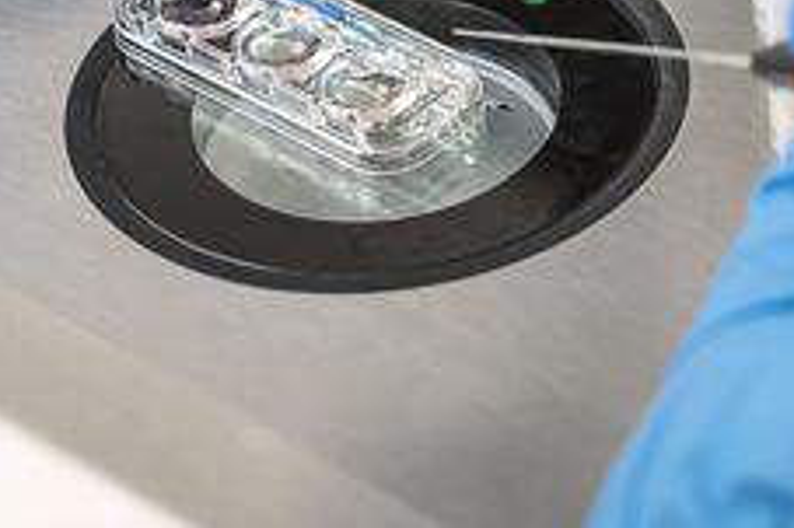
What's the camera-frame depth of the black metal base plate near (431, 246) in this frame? about 97.5 cm
